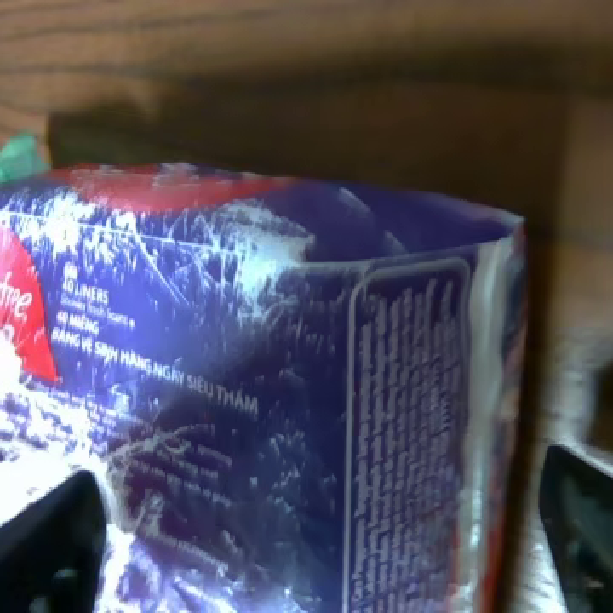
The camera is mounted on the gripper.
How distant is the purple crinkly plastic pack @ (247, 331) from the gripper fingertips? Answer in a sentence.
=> Distance from the claw tips to the purple crinkly plastic pack @ (247, 331) is estimated at 4.0 cm.
